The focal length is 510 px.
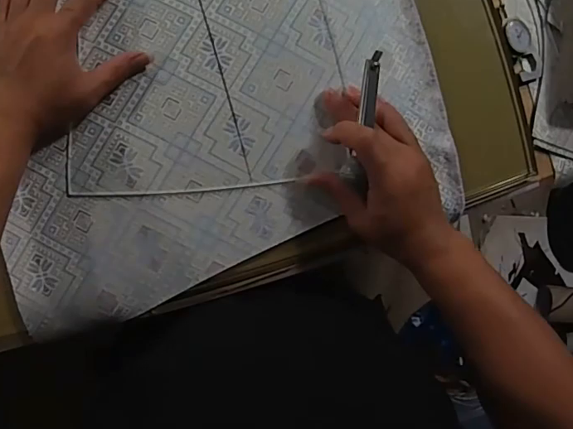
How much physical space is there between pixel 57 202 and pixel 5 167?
0.267 ft

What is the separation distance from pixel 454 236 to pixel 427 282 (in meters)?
0.045

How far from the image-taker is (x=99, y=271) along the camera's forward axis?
1.363 ft

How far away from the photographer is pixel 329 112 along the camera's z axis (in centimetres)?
43.6

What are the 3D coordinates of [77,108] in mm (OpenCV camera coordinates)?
(-164, -85, 374)

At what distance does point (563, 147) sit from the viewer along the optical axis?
52.1cm

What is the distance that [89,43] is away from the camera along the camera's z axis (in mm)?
393

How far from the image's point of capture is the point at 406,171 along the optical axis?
1.310ft

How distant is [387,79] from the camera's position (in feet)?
1.497

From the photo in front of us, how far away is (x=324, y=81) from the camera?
437 millimetres

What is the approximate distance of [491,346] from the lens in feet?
1.219

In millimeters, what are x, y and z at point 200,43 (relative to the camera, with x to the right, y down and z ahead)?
(-70, -146, 414)

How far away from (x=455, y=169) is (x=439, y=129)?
0.132ft

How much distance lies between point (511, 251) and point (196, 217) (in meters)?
1.378

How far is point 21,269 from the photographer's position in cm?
40.0

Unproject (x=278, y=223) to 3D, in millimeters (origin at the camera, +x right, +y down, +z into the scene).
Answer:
(-7, 8, 445)
